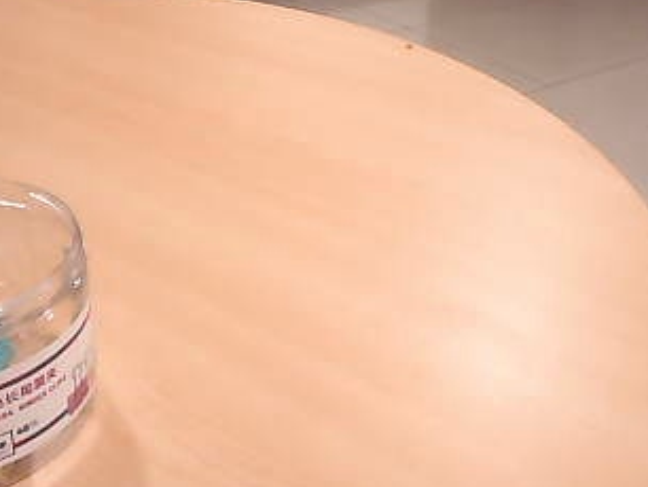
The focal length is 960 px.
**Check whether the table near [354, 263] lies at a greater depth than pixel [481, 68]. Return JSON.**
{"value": false}

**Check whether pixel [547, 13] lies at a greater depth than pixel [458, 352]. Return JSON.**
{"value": true}

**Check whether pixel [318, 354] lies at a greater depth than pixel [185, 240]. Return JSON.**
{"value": false}

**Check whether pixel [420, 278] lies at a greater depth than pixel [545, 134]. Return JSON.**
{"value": false}

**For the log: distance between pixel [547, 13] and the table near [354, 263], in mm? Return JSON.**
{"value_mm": 3245}

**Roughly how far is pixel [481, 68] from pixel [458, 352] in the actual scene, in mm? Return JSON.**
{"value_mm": 2691}

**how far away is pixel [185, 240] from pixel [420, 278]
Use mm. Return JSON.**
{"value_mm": 113}

